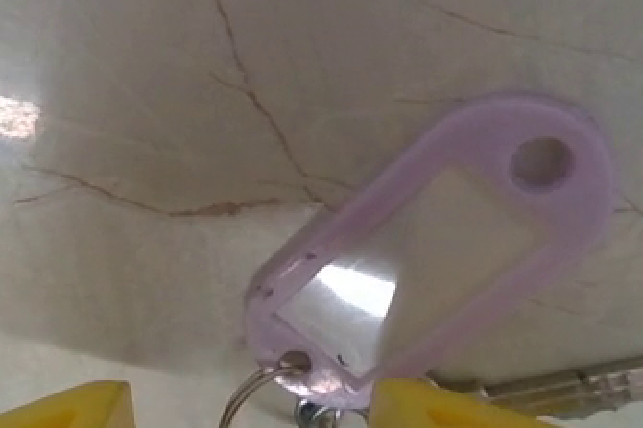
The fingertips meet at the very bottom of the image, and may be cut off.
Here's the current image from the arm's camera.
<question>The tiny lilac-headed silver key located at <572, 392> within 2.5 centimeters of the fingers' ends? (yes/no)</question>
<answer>No.</answer>
